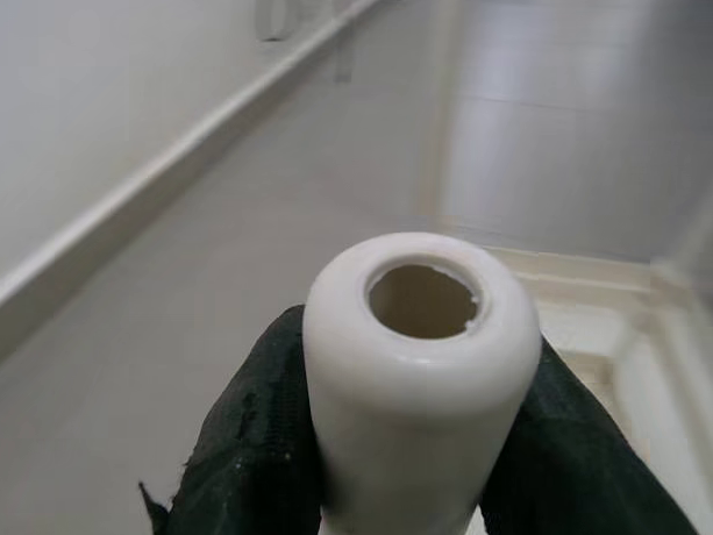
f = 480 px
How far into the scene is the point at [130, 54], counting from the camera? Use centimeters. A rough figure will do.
About 81 cm

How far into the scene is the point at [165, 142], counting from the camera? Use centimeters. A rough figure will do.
About 80 cm

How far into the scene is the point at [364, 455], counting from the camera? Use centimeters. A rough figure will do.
About 6 cm

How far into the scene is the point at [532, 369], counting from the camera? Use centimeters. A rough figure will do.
About 6 cm

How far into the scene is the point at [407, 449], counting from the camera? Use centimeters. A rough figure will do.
About 6 cm

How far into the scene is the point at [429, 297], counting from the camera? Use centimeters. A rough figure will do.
About 6 cm

